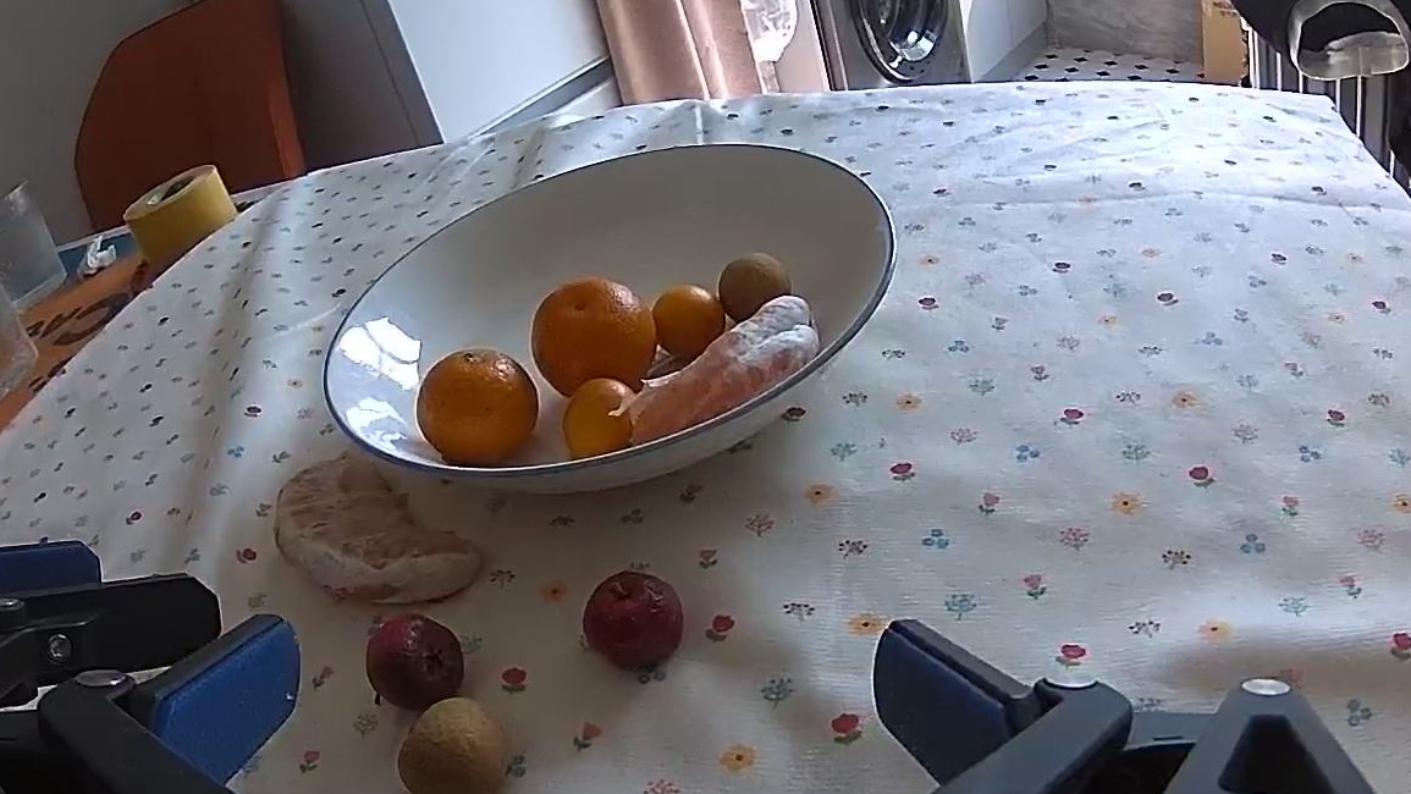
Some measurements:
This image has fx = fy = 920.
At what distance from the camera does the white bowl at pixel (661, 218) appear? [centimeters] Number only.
38.0

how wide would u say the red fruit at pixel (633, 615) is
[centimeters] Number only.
2.5

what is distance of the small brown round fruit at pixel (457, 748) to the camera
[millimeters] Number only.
198

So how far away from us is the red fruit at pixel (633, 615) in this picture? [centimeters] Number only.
21.9

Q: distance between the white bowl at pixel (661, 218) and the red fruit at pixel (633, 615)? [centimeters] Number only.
20.8

